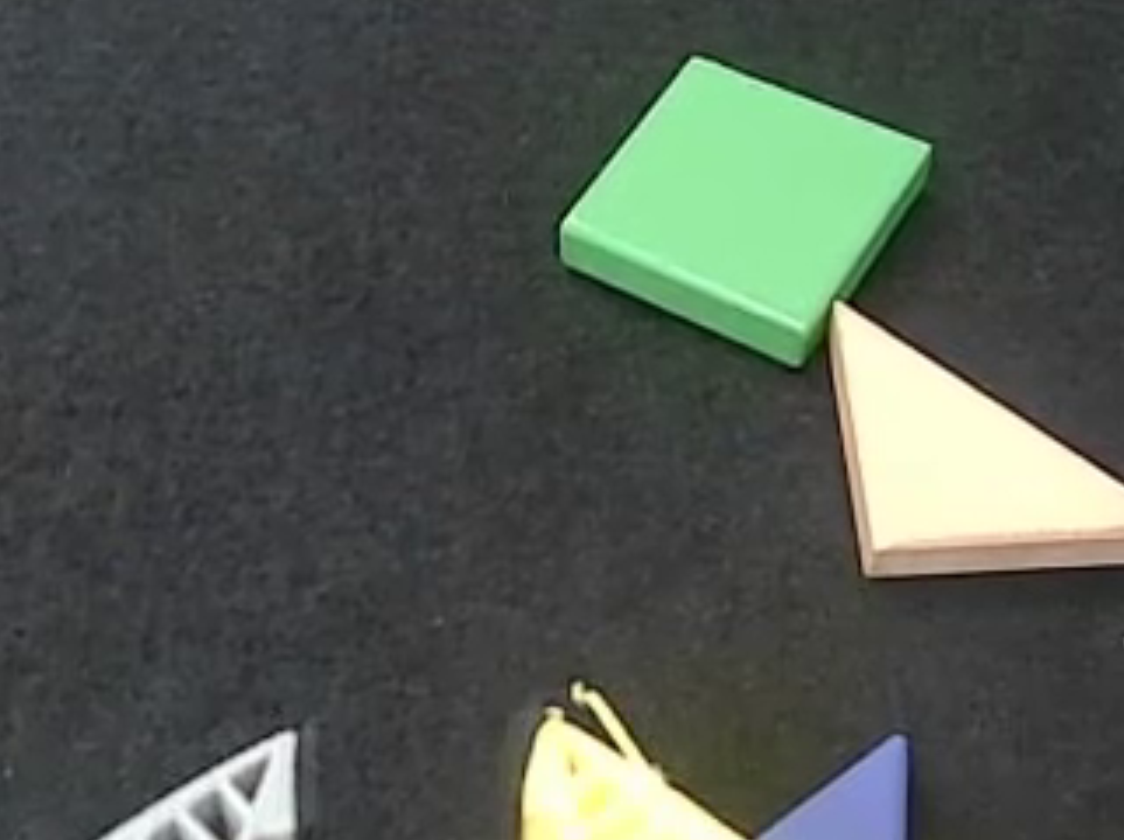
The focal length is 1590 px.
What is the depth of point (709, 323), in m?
0.201
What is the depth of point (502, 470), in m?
0.195
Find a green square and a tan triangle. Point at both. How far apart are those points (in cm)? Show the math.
Green square: at (744, 211), depth ≈ 20.2 cm
Tan triangle: at (985, 474), depth ≈ 18.0 cm
Difference in the image plane ≈ 4.1 cm
Depth difference = 20.2 - 18.0 = 2.2 cm
Distance = sqrt(difference in the image plane^2 + depth difference^2) = sqrt(4.1^2 + 2.2^2) = 4.7 cm
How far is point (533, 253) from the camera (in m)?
0.212
